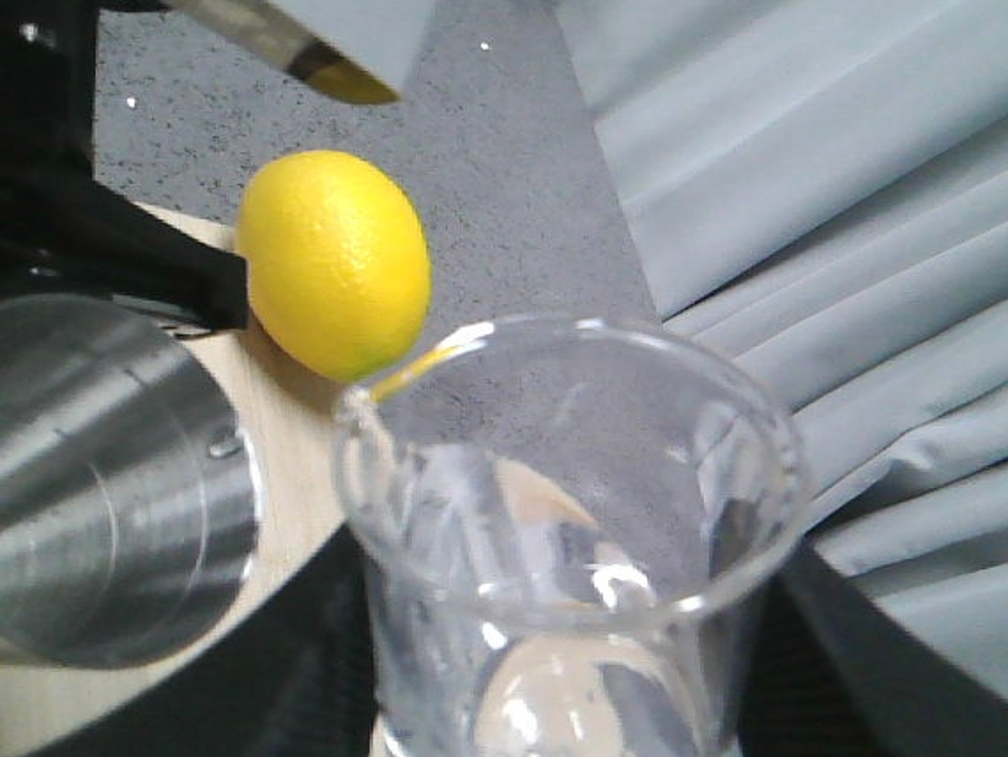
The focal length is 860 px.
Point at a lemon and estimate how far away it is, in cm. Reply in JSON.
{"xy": [331, 244], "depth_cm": 28.6}
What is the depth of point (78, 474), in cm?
11.9
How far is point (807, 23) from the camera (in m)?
0.675
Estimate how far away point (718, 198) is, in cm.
65.6
